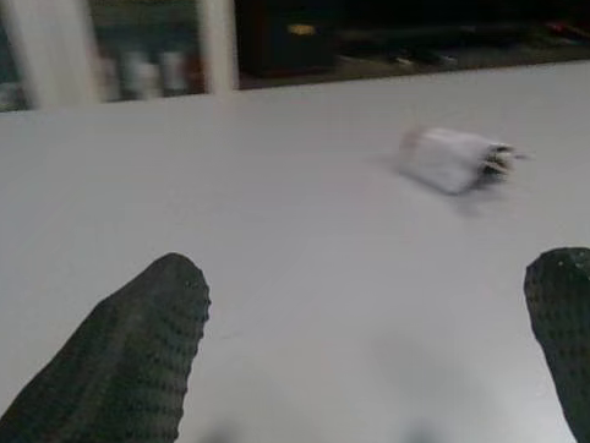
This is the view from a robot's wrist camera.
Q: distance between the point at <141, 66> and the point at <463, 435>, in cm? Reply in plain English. Somewhere around 106.0 centimeters.
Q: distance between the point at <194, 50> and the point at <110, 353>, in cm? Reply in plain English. Somewhere around 113.2 centimeters.
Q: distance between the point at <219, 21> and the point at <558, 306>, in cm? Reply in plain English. Somewhere around 109.1 centimeters.
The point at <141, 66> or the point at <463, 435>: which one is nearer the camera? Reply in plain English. Looks like the point at <463, 435>.
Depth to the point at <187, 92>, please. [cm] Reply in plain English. It's roughly 115.0 centimeters from the lens.
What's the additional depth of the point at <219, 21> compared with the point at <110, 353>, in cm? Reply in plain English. The point at <219, 21> is farther by 100.1 centimeters.
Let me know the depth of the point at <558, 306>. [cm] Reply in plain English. I'd estimate 8.7 centimeters.
